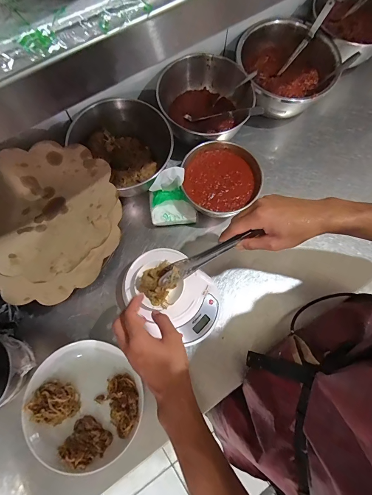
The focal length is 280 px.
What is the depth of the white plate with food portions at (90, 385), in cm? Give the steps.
Edges: (82, 340), (82, 475)
Real size ≈ 24.0 cm
Apparent size = 475 - 340 = 135 px
Depth = focal length * real size / apparent size = 280 * 24.0 / 135 = 49.8 cm
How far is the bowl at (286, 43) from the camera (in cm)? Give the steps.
Edges: (235, 61), (341, 61)
Real size ≈ 25.8 cm
Apparent size = 341 - 235 = 106 px
Depth = focal length * real size / apparent size = 280 * 25.8 / 106 = 68.2 cm
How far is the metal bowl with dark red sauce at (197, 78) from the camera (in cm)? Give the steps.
Edges: (156, 98), (255, 98)
Real size ≈ 22.9 cm
Apparent size = 255 - 156 = 99 px
Depth = focal length * real size / apparent size = 280 * 22.9 / 99 = 64.8 cm
